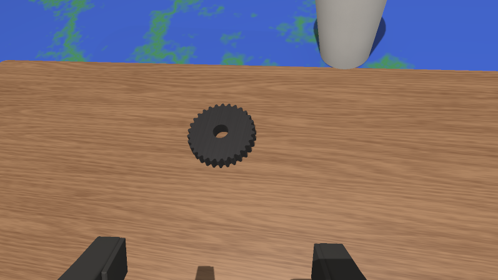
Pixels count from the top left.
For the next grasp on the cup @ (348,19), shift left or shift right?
The answer is right.

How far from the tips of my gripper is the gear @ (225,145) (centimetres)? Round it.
Around 18 centimetres to the gear @ (225,145).

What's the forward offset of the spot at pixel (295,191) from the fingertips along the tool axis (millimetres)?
147 millimetres along the approach axis.

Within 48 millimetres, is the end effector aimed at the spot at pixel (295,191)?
Nope.

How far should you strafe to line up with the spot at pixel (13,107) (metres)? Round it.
Roughly 0.23 metres to the left.

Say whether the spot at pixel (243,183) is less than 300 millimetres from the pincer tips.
Yep.

